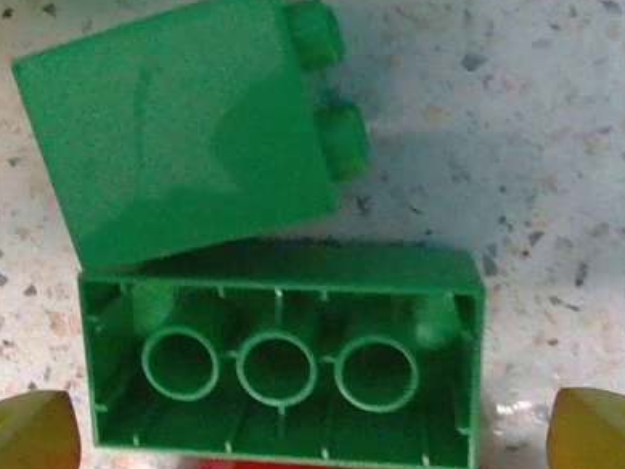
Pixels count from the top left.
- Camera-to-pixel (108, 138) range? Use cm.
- about 8.5 centimeters
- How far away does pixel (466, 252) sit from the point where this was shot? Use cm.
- about 11.3 centimeters
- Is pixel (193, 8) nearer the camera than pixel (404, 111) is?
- yes
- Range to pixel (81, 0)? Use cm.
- about 11.1 centimeters
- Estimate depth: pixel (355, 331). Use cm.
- about 10.1 centimeters
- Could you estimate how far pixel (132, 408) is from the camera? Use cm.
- about 11.3 centimeters
